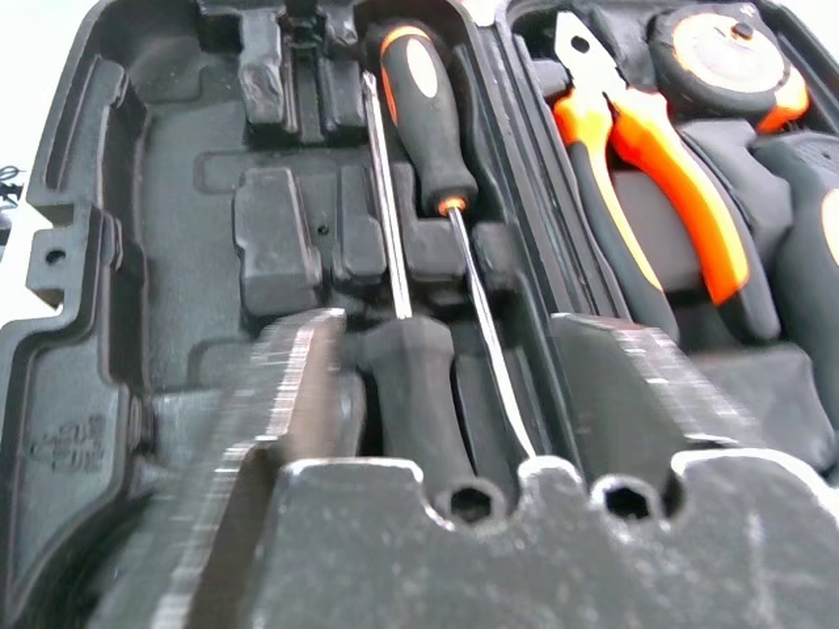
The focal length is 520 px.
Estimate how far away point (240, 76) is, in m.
0.178
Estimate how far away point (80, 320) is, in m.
0.129
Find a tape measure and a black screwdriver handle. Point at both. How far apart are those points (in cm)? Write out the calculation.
Tape measure: pixel (721, 64), depth ≈ 20.1 cm
Black screwdriver handle: pixel (409, 353), depth ≈ 13.6 cm
Difference across the image ≈ 15.9 cm
Depth difference = 20.1 − 13.6 = 6.5 cm
Straight-line distance = √(difference across the image² + depth difference²) = √(15.9² + 6.5²) = 17.2 cm
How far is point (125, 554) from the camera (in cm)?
11.6
